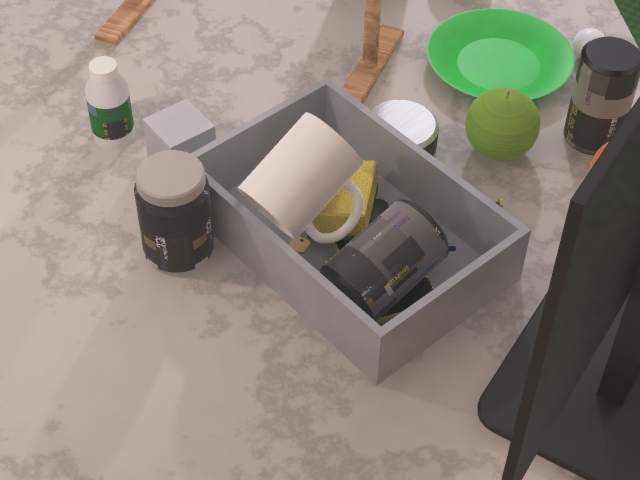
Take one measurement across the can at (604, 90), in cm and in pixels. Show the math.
Physical size ≈ 13.2 cm
Opposite edges: (590, 154), (616, 37)
Size in the image = √((616 − 590)² + (154 − 37)²) = 120 px
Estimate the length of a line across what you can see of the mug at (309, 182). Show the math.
Physical size ≈ 11.4 cm
Opposite edges: (272, 149), (356, 224)
Size in the image = √((356 − 272)² + (224 − 149)²) = 113 px
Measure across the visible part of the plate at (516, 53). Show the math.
Physical size ≈ 17.5 cm
Opposite edges: (427, 50), (573, 55)
Size in the image = √((573 − 427)² + (55 − 50)²) = 146 px
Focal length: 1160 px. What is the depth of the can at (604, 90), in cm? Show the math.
Distance from the camera = focal length × physical size / size in the image = 1160 × 13.2 / 120 = 127.6 cm
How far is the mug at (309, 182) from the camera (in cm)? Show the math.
Distance from the camera = focal length × physical size / size in the image = 1160 × 11.4 / 113 = 117.0 cm
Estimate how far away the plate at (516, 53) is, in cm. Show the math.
Distance from the camera = focal length × physical size / size in the image = 1160 × 17.5 / 146 = 139.0 cm
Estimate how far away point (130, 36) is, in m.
1.437
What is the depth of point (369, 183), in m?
1.199
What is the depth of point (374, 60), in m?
1.374
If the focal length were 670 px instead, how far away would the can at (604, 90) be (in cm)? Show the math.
Distance from the camera = focal length × physical size / size in the image = 670 × 13.2 / 120 = 73.7 cm
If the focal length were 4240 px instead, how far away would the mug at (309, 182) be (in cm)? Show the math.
Distance from the camera = focal length × physical size / size in the image = 4240 × 11.4 / 113 = 427.8 cm
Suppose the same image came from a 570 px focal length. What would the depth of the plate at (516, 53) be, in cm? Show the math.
Distance from the camera = focal length × physical size / size in the image = 570 × 17.5 / 146 = 68.3 cm
